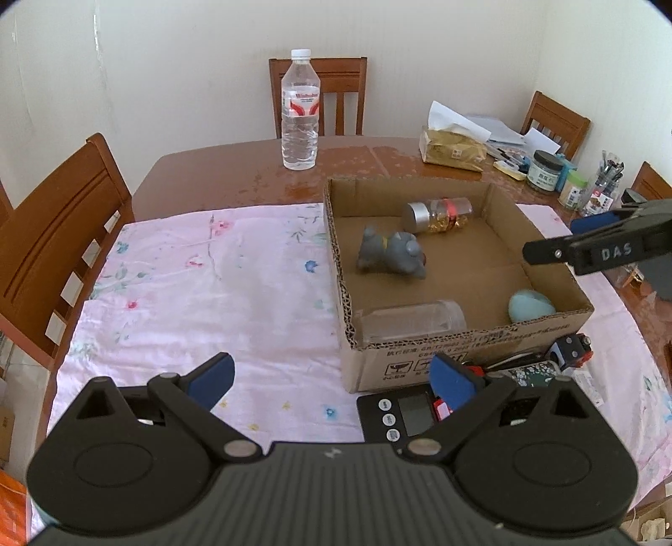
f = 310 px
I want to know how far the pale blue egg seen at [529, 305] is from the camera. Reply in plain English. Measured from the camera, the pale blue egg seen at [529, 305] is 27.7cm away.
Which lies at a shorter distance from the camera: the pink cloth seen at [202, 285] or the spot at pixel [214, 505]? Reply in plain English. Of the pink cloth seen at [202, 285] and the spot at pixel [214, 505], the shallower in depth is the spot at pixel [214, 505].
Q: distance between the black digital scale seen at [402, 413] and the toy train seen at [568, 349]? Reply in plain English. The 3D distance between the black digital scale seen at [402, 413] and the toy train seen at [568, 349] comes to 17.3cm.
Tell me if the spot at pixel [371, 371] is nearer to the camera than 14cm. No.
Estimate the distance from the camera to the toy train seen at [568, 349]. Reply in plain English. From the lens, the toy train seen at [568, 349] is about 23.0cm away.
the gold tissue pack seen at [454, 147] vs the gold-filled bottle seen at [439, 214], which is further away
Reply in plain English. In terms of distance to the camera, between the gold tissue pack seen at [454, 147] and the gold-filled bottle seen at [439, 214] the larger belongs to the gold tissue pack.
